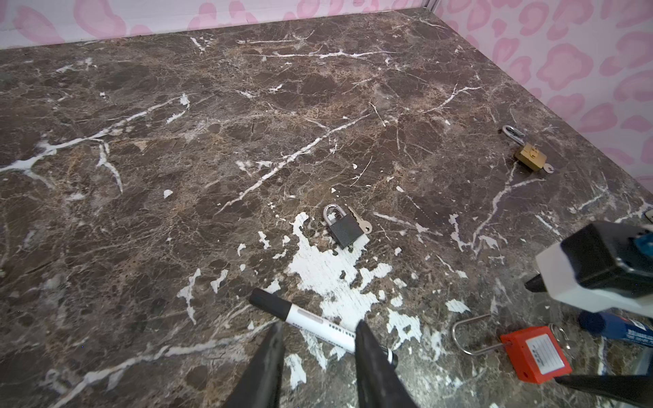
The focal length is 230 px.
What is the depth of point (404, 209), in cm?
30.1
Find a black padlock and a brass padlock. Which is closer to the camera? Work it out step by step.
Black padlock: pixel (344, 228), depth ~ 25.9 cm
Brass padlock: pixel (530, 159), depth ~ 37.8 cm
Compare the depths: 25.9 < 37.8
Closer to the camera: black padlock
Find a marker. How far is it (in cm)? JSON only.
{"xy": [300, 315], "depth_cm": 20.6}
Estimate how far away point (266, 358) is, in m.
0.072
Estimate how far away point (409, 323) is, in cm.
23.5
